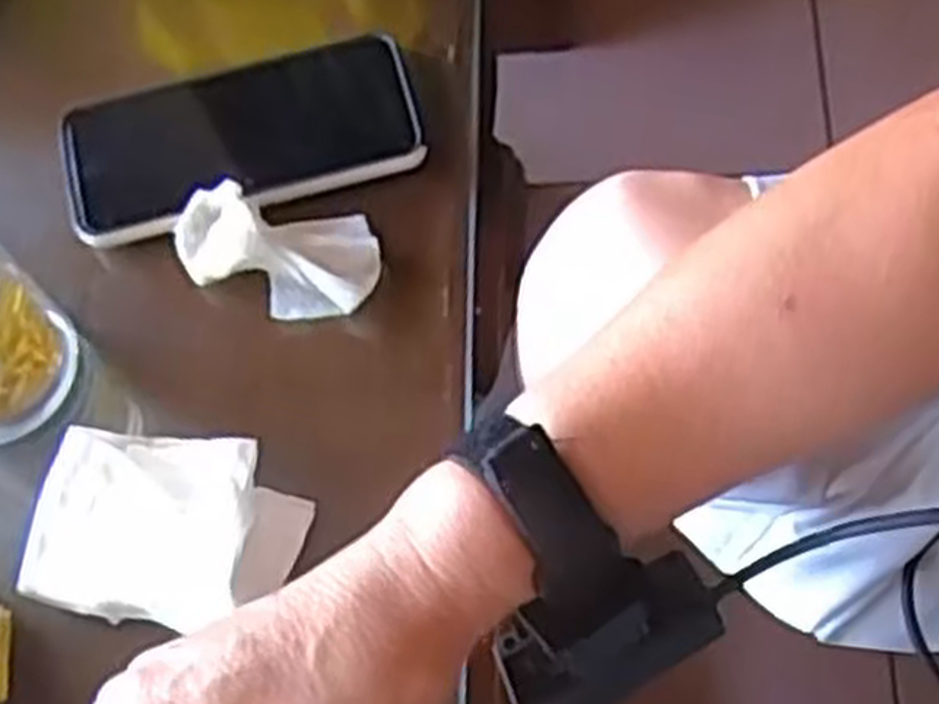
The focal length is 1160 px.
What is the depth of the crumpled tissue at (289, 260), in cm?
52.6
